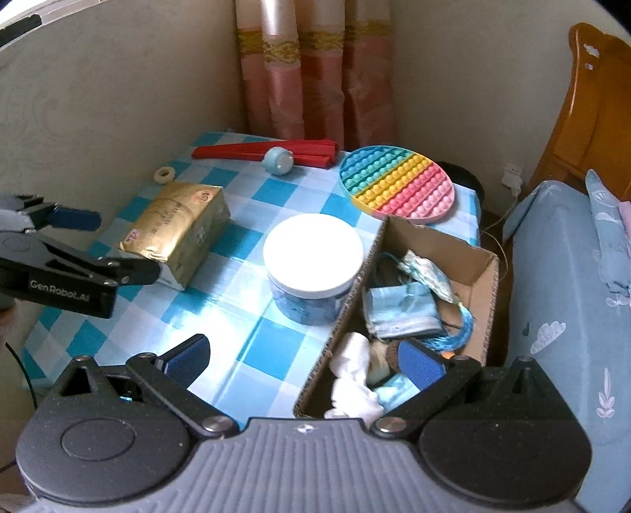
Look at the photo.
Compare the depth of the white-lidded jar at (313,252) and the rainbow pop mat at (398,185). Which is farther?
rainbow pop mat
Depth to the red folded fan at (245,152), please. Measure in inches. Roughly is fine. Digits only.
19
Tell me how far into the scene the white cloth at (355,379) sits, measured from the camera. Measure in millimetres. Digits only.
223
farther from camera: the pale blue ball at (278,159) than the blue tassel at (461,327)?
yes
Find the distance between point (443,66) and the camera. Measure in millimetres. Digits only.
751
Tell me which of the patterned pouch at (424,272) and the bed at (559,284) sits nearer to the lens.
patterned pouch
